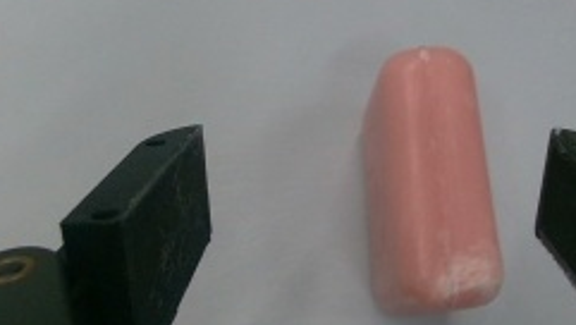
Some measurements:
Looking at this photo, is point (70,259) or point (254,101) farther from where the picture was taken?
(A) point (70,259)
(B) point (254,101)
B
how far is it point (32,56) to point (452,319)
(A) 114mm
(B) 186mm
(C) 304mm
B
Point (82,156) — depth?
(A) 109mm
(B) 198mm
B
